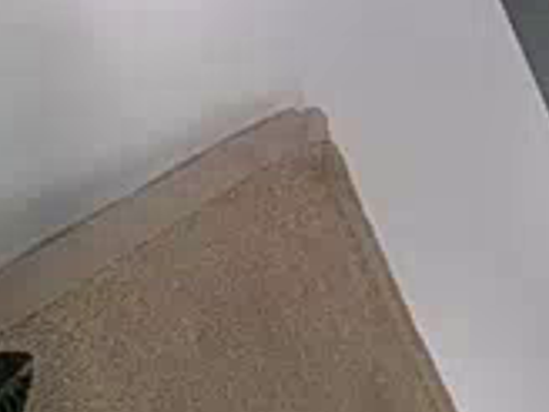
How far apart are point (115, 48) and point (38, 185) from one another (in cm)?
6.0

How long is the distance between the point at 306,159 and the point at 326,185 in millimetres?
15

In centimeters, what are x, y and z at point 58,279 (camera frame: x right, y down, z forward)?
(-7.0, 2.4, 24.3)

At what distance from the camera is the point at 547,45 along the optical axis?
6.402 feet

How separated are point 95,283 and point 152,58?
0.088 metres

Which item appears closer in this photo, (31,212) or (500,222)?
(31,212)

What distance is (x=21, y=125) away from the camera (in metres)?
0.247

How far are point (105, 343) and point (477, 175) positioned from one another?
0.714ft

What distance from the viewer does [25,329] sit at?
235 millimetres

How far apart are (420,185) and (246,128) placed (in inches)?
4.02

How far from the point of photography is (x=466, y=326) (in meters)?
0.358

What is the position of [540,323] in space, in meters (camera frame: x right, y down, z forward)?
(0.146, 0.064, 0.393)

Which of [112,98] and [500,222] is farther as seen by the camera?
[500,222]

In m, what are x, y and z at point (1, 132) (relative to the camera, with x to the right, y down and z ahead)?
(-0.089, -0.024, 0.243)

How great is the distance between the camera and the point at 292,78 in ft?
1.036

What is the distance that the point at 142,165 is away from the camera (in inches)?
10.60

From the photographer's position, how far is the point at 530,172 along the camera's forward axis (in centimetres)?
40.7

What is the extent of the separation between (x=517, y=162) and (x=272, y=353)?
0.197 meters

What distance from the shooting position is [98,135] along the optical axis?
261 mm

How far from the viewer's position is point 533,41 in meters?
1.916
